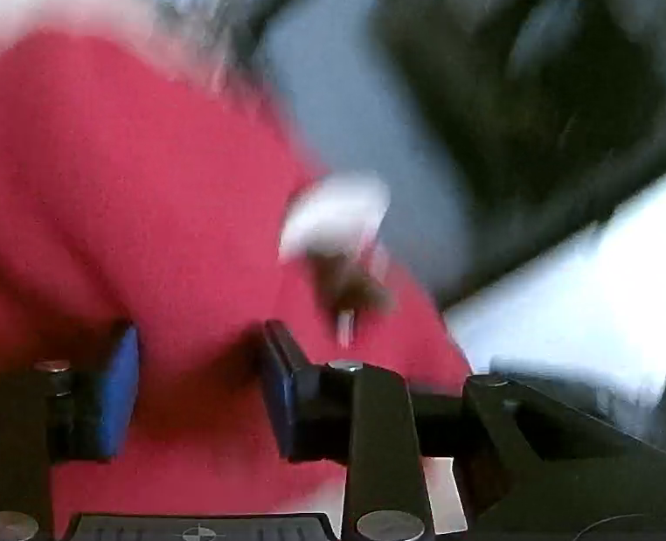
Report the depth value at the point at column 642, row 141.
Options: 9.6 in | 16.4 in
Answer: 16.4 in
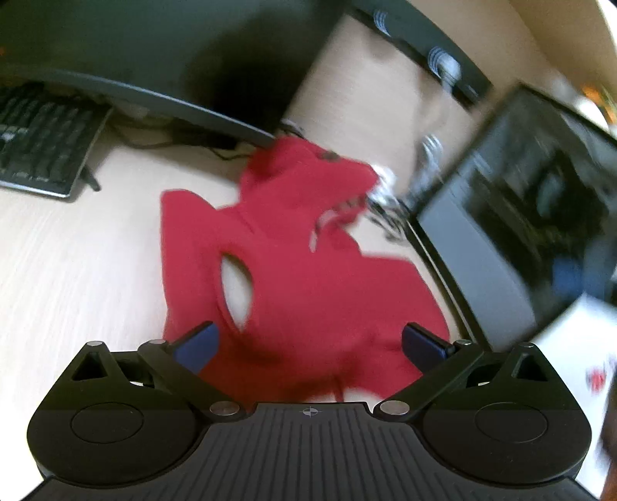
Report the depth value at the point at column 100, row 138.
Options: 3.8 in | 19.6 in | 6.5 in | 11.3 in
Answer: 11.3 in
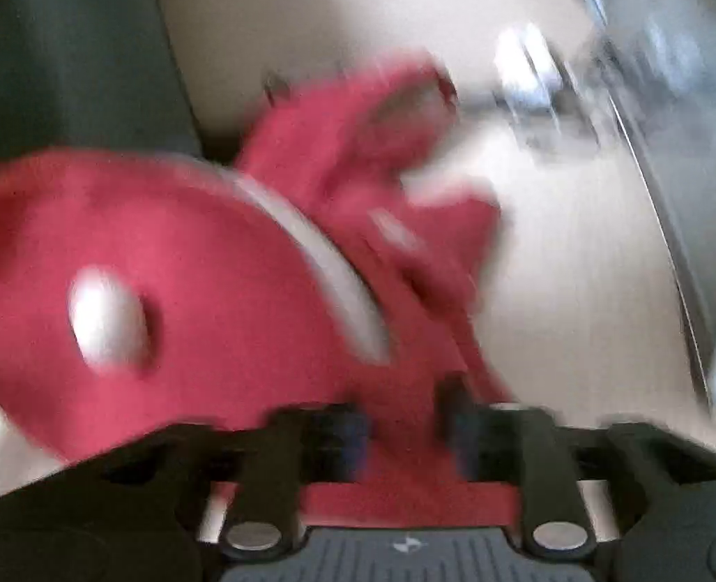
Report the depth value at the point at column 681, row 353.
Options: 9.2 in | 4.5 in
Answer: 9.2 in
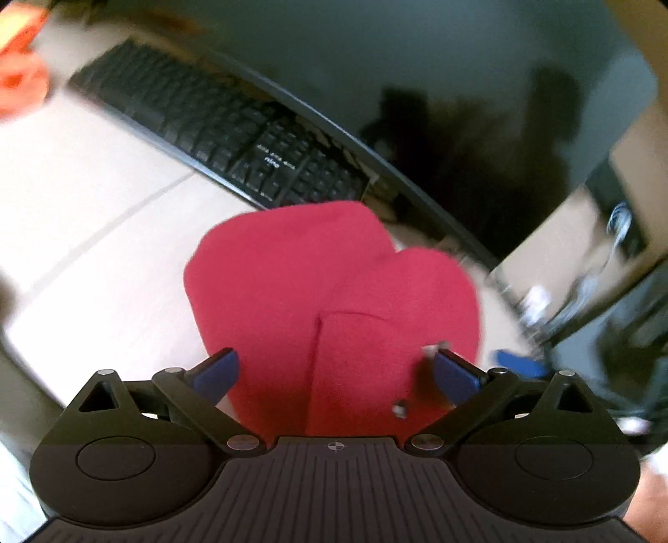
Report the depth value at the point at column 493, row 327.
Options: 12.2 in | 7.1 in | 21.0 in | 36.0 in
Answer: 21.0 in
